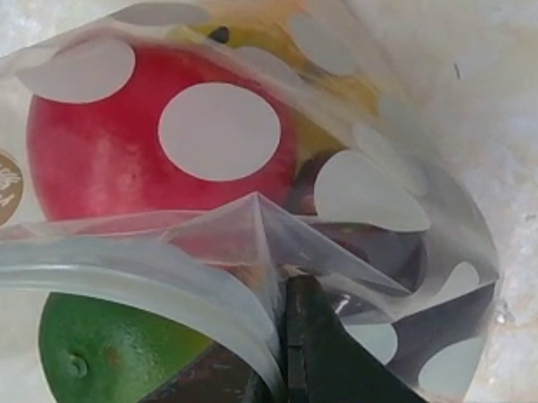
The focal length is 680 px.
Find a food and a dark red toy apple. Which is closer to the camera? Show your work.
Food: at (108, 353), depth ≈ 20.1 cm
Dark red toy apple: at (146, 127), depth ≈ 16.8 cm
Depths: 16.8 < 20.1
Closer: dark red toy apple
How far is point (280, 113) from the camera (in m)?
0.183
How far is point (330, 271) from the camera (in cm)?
16.2
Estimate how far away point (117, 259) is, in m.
0.117
